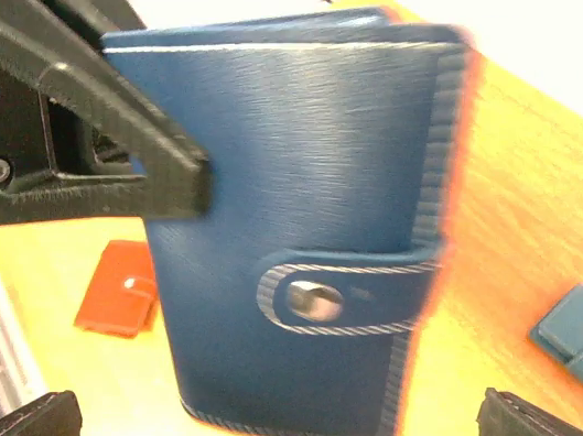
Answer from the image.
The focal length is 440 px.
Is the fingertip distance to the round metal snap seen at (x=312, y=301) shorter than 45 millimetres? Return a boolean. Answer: true
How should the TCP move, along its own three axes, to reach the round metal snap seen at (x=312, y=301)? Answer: right 7 millimetres, then up 25 millimetres, then forward 8 millimetres
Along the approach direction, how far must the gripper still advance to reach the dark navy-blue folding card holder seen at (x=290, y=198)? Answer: approx. 13 millimetres
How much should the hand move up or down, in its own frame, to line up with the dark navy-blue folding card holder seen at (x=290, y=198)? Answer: up 45 millimetres
